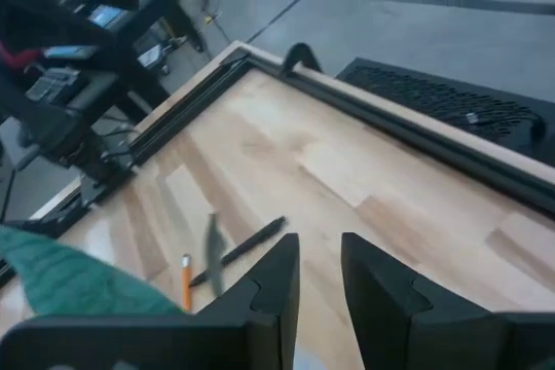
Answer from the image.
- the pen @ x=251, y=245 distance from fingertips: 12.0 inches
